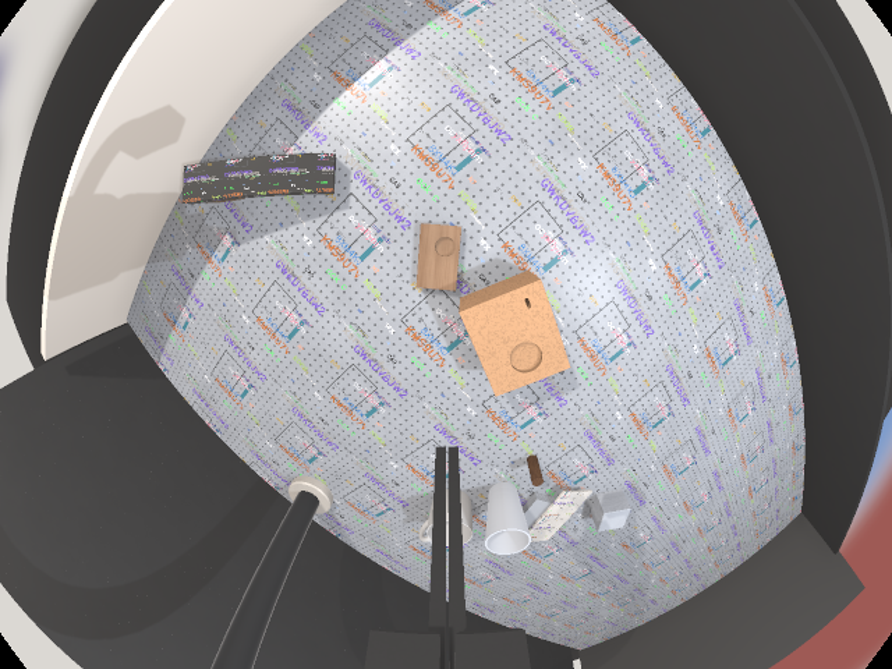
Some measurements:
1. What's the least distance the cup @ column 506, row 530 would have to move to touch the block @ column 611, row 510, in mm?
150
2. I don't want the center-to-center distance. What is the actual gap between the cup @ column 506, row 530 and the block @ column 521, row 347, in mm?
207
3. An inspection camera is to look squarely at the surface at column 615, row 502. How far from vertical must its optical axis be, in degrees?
90
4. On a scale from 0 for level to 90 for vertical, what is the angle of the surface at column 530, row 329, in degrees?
0
